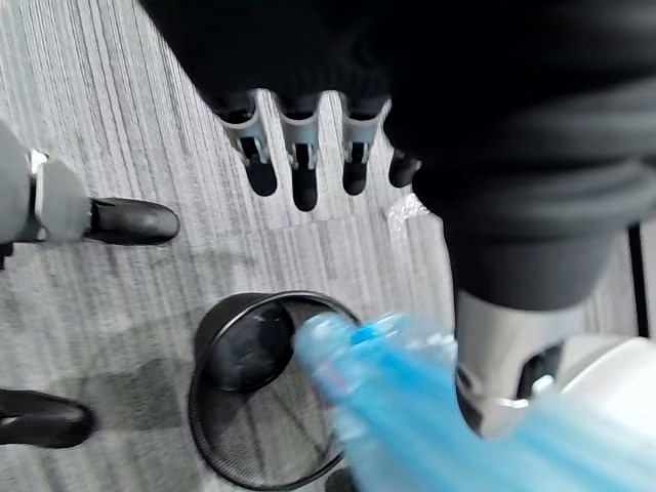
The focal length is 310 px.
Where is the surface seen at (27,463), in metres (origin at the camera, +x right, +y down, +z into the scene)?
(-0.432, 0.291, 0.418)

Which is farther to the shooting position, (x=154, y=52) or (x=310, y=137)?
(x=154, y=52)

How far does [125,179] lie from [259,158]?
43.6 cm

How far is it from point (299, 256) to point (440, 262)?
1.259 feet

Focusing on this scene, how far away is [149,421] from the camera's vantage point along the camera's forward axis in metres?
0.49

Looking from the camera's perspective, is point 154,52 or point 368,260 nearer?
point 154,52

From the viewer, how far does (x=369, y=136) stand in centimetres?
15.3

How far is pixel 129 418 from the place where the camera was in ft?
1.56

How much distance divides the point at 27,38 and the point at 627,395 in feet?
3.37

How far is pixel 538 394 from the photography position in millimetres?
75

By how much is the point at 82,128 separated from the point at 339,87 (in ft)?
1.82

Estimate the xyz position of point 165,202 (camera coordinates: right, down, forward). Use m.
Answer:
(-0.278, -0.084, 0.500)

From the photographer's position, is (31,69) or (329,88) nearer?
(329,88)

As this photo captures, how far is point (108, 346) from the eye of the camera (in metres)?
0.47

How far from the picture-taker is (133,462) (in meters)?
0.48

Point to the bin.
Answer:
(210, 333)

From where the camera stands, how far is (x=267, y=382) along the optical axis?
22.56 inches

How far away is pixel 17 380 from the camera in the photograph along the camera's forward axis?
415 mm
